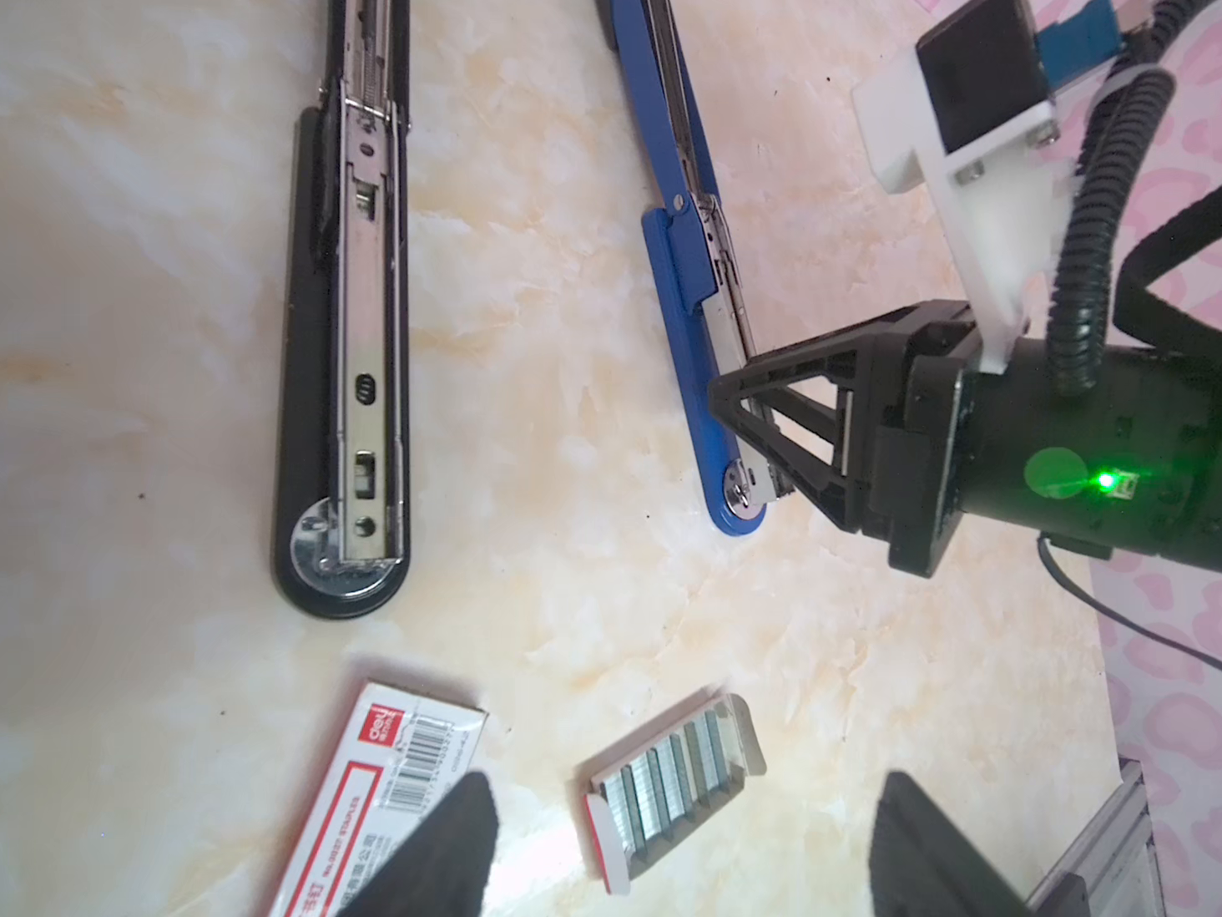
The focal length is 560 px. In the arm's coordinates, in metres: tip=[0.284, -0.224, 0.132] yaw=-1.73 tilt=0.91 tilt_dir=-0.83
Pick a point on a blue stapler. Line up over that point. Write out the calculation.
Blue stapler: at (688, 249)
Where the gripper would land: (453, 710)
Offset right in the picture ≈ 0.088 m
Offset up in the picture ≈ 0.182 m
Picture right, in the arm's axes = (cos(yaw), sin(yaw)) = (cos(-1.73), sin(-1.73)) = (-0.159, -0.987)
Picture up, in the arm's axes = (-sin(yaw), cos(yaw)) = (0.987, -0.159)
Move = offset right × picture right + offset up × picture up = 0.088 × (-0.159, -0.987) + 0.182 × (0.987, -0.159) = (0.166, -0.116) m
New position = tip + move = (0.284, -0.224) + (0.166, -0.116) = (0.450, -0.340) m
Distance to move = √(0.166² + (-0.116)²) = 0.203 m
Lined up to begin with (within 0.02 m)? 0.203 ≥ 0.02, so no
